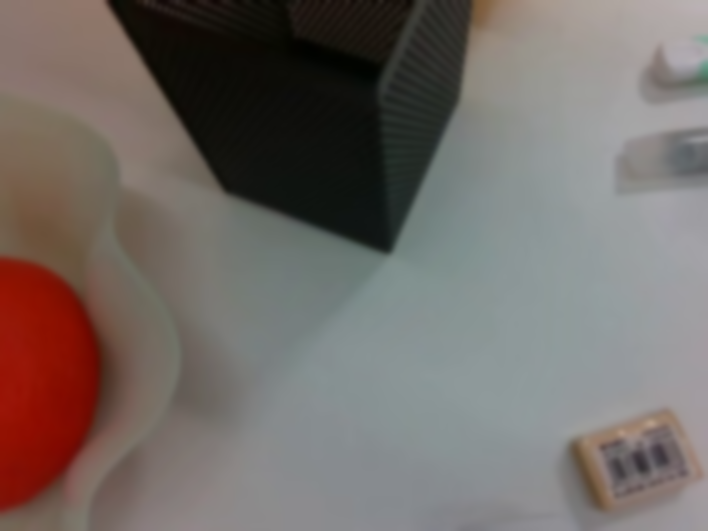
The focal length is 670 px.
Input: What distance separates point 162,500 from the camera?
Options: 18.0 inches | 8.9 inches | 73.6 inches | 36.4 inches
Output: 8.9 inches
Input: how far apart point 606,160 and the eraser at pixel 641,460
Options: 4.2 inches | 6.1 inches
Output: 4.2 inches
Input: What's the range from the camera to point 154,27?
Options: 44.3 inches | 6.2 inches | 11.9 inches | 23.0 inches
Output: 6.2 inches
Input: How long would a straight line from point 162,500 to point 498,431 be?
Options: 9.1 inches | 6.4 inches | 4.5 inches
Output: 4.5 inches
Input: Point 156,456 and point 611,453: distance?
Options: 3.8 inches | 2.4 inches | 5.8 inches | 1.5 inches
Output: 5.8 inches
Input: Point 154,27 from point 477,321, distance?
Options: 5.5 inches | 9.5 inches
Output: 5.5 inches
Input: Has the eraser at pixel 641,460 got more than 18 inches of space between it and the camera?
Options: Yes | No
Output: No
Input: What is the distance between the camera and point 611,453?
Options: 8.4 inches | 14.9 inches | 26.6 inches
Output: 8.4 inches
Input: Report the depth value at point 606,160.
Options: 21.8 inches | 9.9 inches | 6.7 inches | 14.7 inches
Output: 9.9 inches
